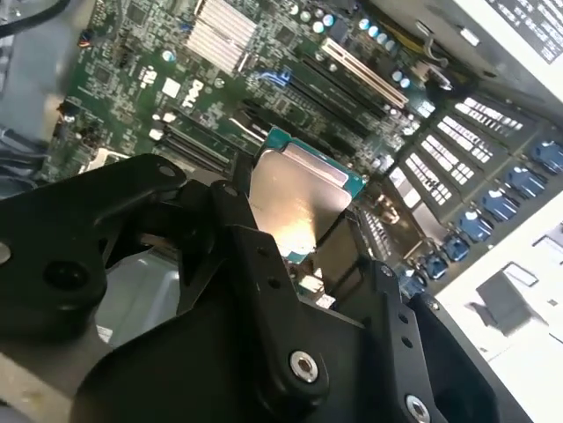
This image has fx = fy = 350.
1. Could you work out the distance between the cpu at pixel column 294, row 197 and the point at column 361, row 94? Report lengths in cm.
19.4cm or so.
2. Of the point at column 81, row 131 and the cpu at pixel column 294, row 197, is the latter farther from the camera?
no
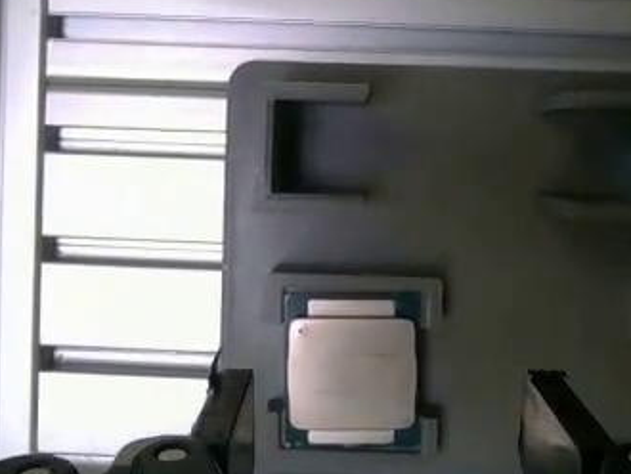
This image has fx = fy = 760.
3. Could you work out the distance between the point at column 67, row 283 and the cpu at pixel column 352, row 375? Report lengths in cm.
10.8cm or so.
